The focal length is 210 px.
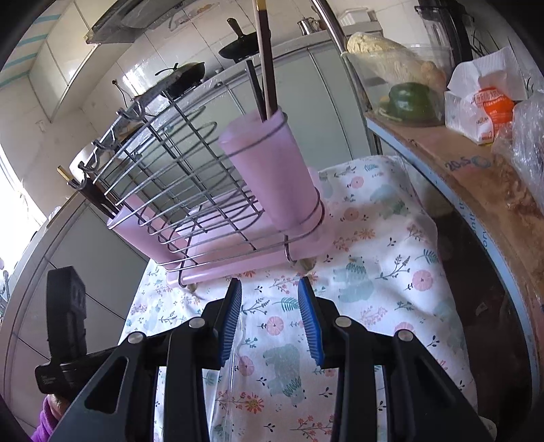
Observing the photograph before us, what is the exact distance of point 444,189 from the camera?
21.4 cm

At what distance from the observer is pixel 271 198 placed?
193mm

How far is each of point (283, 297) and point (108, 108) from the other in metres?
2.02

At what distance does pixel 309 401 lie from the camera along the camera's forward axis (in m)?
0.14

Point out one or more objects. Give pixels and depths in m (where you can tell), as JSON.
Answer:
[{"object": "pink holder cup", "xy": [272, 170], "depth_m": 0.167}, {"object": "wire dish rack", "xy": [190, 190]}]

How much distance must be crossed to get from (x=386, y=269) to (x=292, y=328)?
0.12 m

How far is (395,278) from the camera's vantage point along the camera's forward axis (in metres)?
0.18

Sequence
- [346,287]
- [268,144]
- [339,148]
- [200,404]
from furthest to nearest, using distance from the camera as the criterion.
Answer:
[339,148] → [346,287] → [268,144] → [200,404]

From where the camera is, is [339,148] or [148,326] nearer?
[148,326]

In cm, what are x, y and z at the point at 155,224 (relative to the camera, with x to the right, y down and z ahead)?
(-16.2, -1.0, 26.7)

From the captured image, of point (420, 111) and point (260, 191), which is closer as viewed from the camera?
point (260, 191)

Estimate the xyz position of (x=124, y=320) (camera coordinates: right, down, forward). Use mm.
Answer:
(-694, 425, 754)

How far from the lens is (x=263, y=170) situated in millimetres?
167

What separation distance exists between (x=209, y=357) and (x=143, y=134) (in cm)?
117.1

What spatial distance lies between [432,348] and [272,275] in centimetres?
20.2

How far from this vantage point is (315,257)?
0.25 metres

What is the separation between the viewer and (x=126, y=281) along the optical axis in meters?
0.86

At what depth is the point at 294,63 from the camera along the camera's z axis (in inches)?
26.79
